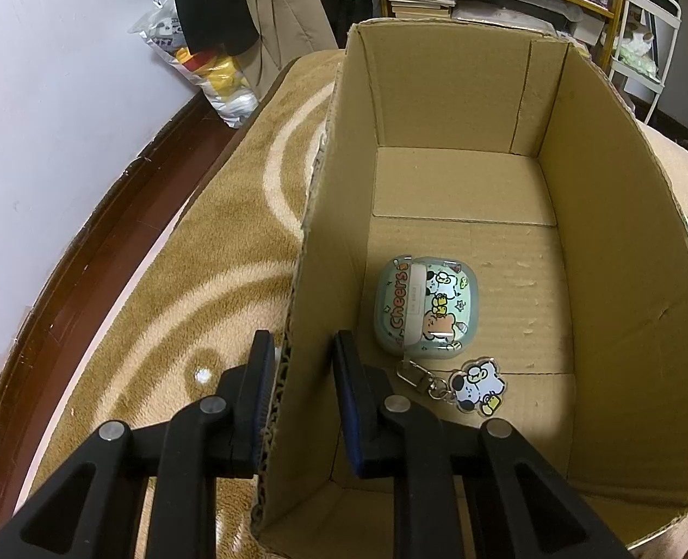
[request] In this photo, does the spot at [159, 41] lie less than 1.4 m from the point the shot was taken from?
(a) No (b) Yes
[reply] (b)
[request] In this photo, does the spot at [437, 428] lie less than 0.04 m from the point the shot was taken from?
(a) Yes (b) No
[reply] (b)
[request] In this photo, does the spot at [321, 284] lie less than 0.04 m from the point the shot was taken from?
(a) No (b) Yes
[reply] (a)
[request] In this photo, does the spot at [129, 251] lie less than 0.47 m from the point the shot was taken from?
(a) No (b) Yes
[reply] (a)
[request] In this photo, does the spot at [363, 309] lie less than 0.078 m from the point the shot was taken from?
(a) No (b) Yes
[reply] (a)
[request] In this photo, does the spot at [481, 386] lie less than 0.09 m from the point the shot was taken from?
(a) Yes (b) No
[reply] (b)
